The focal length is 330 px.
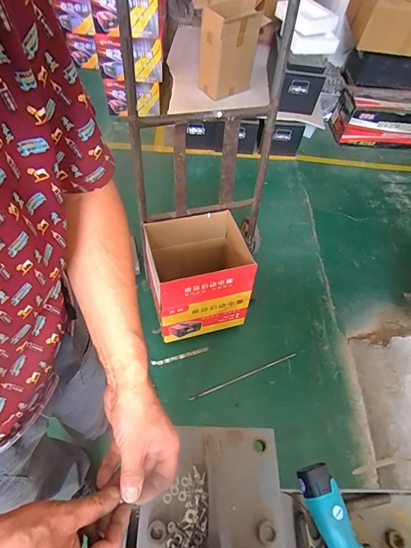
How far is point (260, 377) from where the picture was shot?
4.565 feet

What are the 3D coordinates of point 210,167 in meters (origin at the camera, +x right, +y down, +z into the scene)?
(0.031, -0.622, 1.940)

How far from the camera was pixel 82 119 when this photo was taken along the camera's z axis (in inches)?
11.04

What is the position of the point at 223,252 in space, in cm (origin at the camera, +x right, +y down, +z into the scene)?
(7.5, -9.2, 142.0)

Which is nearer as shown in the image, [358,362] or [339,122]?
[358,362]

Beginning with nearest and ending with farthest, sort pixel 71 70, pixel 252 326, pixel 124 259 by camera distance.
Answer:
1. pixel 71 70
2. pixel 124 259
3. pixel 252 326

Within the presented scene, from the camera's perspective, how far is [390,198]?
81.97 inches

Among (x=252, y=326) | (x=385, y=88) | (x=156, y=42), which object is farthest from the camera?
(x=385, y=88)

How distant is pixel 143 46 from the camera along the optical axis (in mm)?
1769

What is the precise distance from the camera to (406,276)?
1.756 metres

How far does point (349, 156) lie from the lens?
2.324 metres

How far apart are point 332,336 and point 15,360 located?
142.0 centimetres

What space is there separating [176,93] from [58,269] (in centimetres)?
213.4

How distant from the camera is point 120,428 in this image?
0.367 meters

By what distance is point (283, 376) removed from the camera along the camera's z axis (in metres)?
1.399

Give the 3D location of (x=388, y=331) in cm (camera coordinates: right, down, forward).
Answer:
(83.2, 26.1, 153.1)

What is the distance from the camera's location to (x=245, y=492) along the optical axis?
1.588 ft

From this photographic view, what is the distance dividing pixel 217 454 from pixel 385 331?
1298 millimetres

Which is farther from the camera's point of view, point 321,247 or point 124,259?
point 321,247

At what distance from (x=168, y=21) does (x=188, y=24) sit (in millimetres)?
219

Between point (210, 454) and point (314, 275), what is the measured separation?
1281 millimetres

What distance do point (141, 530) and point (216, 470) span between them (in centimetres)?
12.6

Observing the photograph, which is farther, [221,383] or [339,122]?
[339,122]
